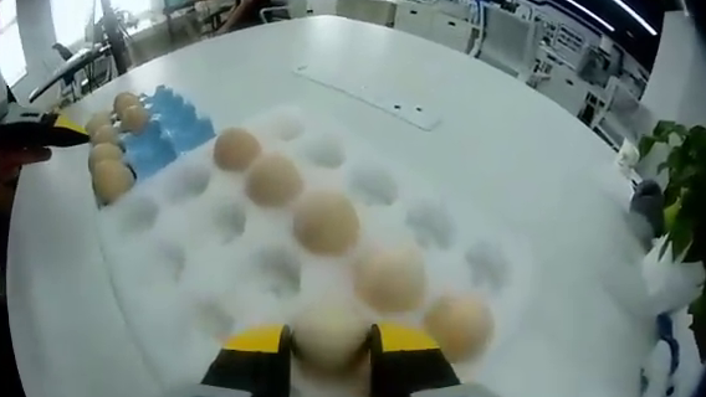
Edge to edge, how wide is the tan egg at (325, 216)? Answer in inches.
1.7 inches
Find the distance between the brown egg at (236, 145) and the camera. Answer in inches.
7.9 inches
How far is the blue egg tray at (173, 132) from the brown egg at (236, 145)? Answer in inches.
3.9 inches
